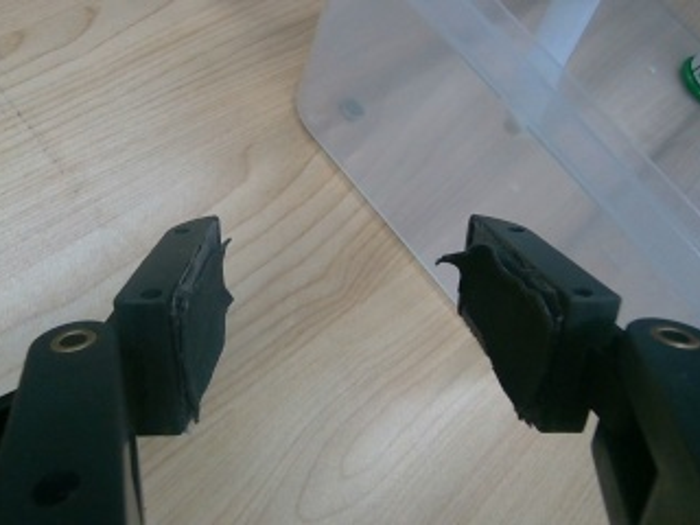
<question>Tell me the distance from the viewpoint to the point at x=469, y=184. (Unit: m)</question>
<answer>It's roughly 0.170m from the lens.</answer>
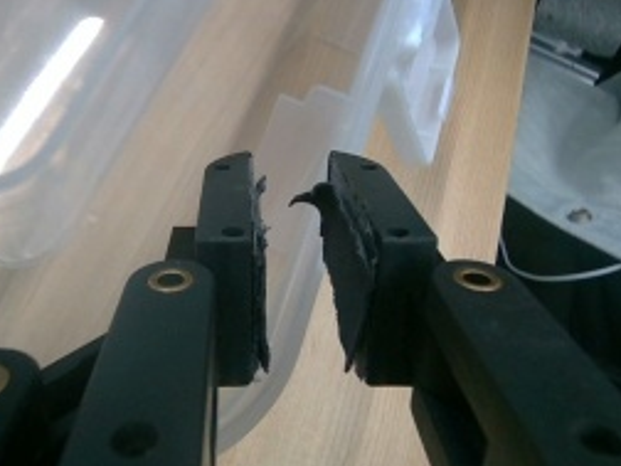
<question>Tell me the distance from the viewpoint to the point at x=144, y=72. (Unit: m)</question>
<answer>It's roughly 0.238m from the lens.</answer>
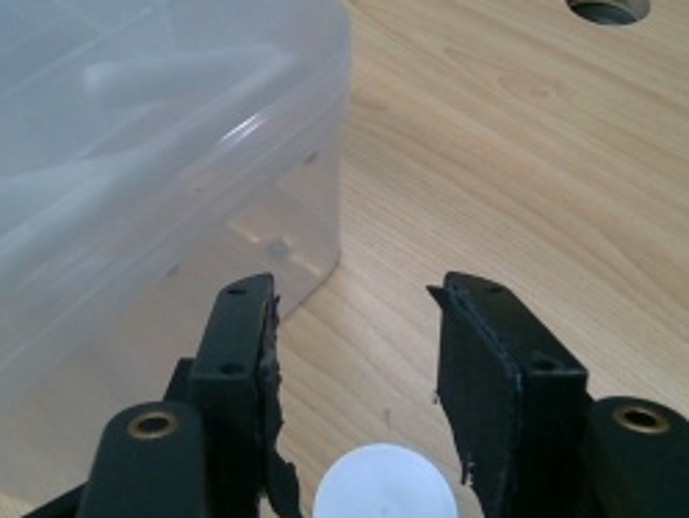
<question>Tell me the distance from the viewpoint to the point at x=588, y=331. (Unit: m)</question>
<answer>It's roughly 0.255m from the lens.</answer>
